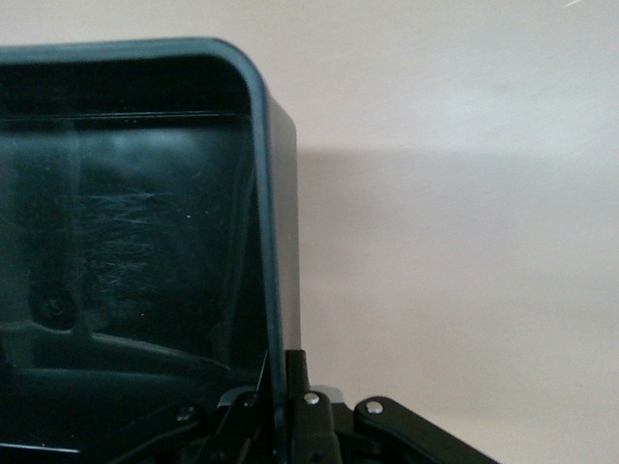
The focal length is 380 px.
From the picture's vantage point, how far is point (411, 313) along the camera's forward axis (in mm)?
376

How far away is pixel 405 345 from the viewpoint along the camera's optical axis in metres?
0.385

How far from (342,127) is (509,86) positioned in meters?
0.145

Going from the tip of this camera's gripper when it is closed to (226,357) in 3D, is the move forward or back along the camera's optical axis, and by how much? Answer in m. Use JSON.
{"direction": "forward", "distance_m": 0.057}

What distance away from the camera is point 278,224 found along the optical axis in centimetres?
10.7

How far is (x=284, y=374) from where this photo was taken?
0.121 metres

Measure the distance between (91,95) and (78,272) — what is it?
117mm

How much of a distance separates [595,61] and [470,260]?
19.2cm

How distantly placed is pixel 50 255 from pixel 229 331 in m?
0.111

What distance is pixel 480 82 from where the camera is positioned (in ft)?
1.042

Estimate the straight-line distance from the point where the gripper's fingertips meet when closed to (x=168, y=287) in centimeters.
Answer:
9.1

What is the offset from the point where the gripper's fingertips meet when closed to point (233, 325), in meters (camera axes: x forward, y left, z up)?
(0.052, 0.034, 0.007)

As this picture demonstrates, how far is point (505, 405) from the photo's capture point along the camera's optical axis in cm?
38.7

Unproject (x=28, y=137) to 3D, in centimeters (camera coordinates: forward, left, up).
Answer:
(19.5, 14.9, 5.1)

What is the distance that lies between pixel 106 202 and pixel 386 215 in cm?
23.8

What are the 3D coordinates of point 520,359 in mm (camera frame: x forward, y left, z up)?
(372, -209, -126)

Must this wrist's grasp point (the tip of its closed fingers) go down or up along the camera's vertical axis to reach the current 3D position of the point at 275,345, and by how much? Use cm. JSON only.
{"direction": "up", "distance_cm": 2.5}

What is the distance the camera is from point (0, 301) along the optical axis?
0.719 feet

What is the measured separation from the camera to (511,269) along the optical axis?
0.352 meters

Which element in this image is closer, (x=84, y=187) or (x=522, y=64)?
(x=84, y=187)

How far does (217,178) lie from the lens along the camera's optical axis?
0.639 ft

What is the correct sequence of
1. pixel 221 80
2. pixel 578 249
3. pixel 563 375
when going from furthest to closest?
pixel 563 375, pixel 578 249, pixel 221 80

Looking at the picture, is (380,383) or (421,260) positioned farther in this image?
(380,383)

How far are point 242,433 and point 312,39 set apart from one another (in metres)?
0.321

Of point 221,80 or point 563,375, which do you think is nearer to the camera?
point 221,80

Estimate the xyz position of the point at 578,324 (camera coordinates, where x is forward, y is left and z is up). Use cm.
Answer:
(35.6, -25.6, -8.7)

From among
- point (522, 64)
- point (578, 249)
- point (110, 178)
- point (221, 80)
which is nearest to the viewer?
point (221, 80)
